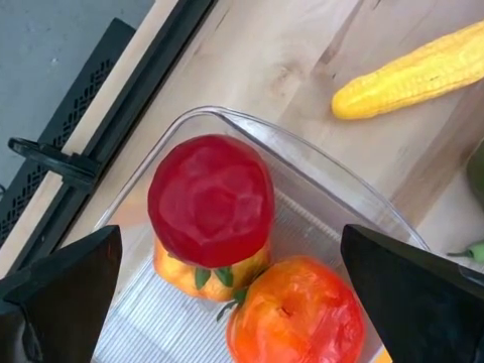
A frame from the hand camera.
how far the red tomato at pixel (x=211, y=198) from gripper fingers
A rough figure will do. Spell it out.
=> Four centimetres.
